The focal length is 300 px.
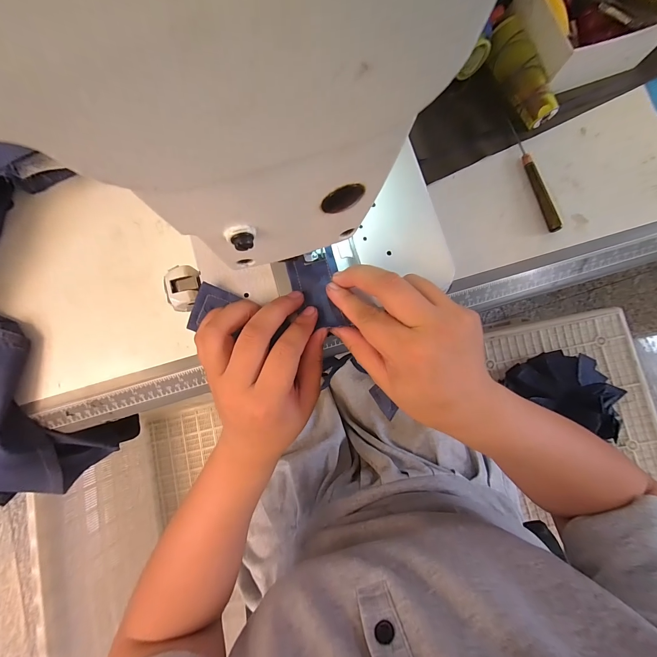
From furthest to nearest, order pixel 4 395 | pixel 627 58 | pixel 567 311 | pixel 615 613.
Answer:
pixel 567 311 > pixel 627 58 > pixel 4 395 > pixel 615 613

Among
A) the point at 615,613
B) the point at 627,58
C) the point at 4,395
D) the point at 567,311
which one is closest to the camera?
the point at 615,613

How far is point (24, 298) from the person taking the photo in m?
0.333

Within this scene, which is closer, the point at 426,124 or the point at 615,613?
the point at 615,613

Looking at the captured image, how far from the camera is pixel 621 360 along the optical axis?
69.6 centimetres

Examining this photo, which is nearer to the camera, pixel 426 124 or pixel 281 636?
pixel 281 636

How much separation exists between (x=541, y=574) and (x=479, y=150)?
1.337 feet

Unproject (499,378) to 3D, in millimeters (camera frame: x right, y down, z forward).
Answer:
(392, 113, 690)

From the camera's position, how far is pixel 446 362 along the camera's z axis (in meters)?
0.177

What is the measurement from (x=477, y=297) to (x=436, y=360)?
0.213 m

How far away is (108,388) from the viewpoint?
324mm

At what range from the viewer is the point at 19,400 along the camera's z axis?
1.022 feet

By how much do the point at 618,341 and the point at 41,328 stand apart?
3.466ft

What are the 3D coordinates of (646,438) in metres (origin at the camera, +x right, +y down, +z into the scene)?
(0.708, 0.245, 0.671)

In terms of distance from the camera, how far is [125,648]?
23.3cm

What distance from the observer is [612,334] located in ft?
2.311

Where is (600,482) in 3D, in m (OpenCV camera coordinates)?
(0.207, 0.117, 0.229)

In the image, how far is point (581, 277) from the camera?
0.367 m

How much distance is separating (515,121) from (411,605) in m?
0.485

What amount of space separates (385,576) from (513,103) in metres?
0.495

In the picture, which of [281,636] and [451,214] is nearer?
[281,636]

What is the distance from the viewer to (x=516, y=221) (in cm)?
34.6

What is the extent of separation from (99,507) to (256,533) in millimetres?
691
